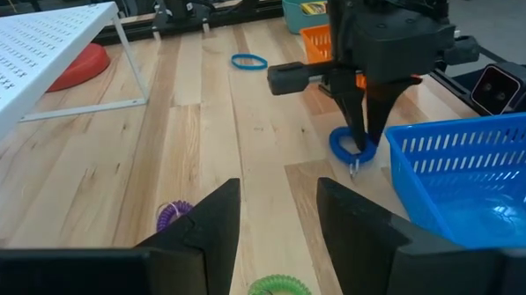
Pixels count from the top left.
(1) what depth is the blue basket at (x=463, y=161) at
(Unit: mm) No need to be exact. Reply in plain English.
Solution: Around 249 millimeters.
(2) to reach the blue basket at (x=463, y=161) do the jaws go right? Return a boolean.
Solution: true
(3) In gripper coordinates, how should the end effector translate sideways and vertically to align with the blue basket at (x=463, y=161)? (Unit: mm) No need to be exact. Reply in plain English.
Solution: Shift 173 millimeters to the right and 48 millimeters down.
